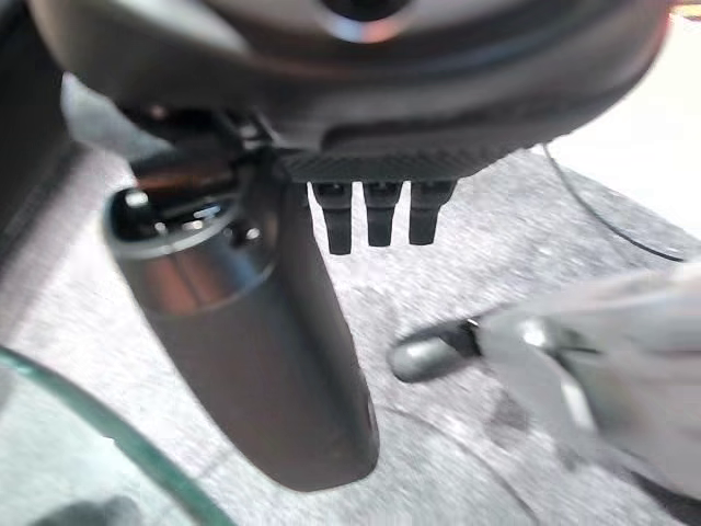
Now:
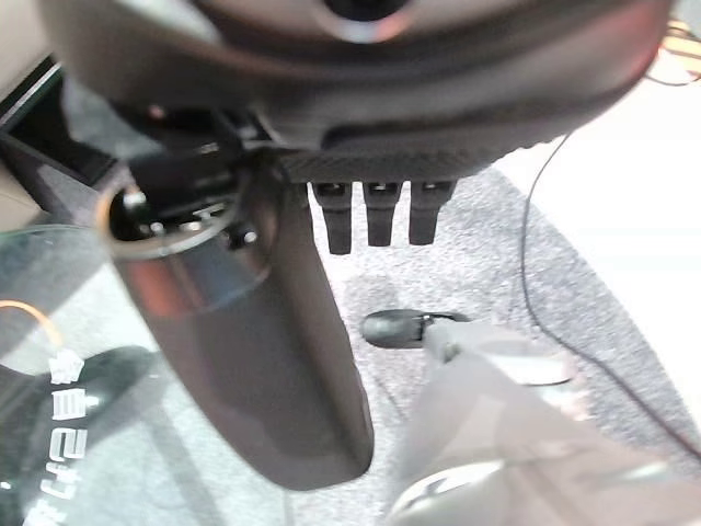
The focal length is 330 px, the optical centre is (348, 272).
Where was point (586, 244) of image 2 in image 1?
[616, 176]
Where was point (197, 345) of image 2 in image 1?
moved
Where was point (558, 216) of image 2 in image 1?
[571, 156]
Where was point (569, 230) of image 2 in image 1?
[590, 167]
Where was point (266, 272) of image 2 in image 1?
on the gripper
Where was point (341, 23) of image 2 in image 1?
moved
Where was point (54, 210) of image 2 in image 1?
out of view
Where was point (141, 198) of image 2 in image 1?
on the gripper
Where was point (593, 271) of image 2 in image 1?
[638, 202]
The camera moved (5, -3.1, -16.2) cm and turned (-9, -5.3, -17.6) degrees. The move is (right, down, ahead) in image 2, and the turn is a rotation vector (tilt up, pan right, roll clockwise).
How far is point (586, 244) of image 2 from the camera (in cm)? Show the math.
Same point in image 1: (616, 176)
Lens distortion: small
With the camera's turn undone = (616, 176) rotated by (9, 5.3, 17.6) degrees = (712, 211)
Shift in x = 712 - 586 = 126 px
Pixels from centre = 712 - 348 = 364 px
Depth = (focal length · move right - pixels from centre · move ahead) / shift = (330 · 5 - 364 · (-16.2)) / 126 = (1650 - (-5896.8)) / 126 = 7546.8 / 126 = 59.9 cm
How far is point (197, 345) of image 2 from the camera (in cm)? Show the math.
Same point in image 1: it moved, so can't triangulate
Depth by eye ≈ 6.7 cm
